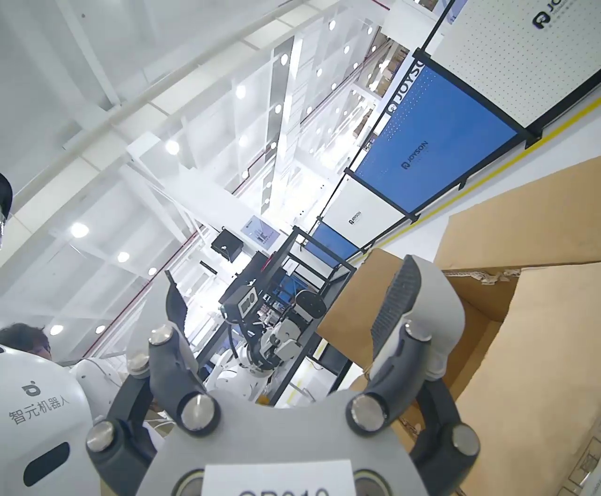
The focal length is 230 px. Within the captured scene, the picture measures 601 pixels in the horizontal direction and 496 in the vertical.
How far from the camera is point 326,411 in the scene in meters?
0.061

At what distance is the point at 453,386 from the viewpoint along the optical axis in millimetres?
416

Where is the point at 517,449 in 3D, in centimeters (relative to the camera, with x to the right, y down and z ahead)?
(16.6, 14.3, 14.5)

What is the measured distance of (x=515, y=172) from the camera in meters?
1.603

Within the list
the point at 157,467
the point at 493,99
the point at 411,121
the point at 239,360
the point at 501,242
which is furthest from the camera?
the point at 411,121

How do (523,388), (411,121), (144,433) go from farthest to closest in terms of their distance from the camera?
1. (411,121)
2. (523,388)
3. (144,433)

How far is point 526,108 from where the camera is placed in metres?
1.511

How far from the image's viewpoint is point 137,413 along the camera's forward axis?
0.235ft

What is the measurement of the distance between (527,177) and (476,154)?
0.638 metres

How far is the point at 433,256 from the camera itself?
2.014 metres

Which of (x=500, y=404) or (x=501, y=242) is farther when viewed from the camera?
(x=501, y=242)

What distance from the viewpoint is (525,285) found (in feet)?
0.765

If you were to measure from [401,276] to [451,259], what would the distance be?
0.369 meters

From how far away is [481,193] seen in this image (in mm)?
1903

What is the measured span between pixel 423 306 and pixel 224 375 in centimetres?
46.6

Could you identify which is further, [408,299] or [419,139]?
[419,139]

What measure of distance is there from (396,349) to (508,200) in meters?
0.389

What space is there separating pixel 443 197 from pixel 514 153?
0.835 metres

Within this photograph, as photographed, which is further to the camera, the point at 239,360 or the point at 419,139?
the point at 419,139

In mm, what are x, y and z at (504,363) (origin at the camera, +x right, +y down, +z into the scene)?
(205, 106, 204)

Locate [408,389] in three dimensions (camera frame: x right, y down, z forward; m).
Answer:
(0.033, 0.039, 0.063)

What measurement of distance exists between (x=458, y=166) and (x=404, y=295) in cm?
279.1

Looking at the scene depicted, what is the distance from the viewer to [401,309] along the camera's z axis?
3.34 inches
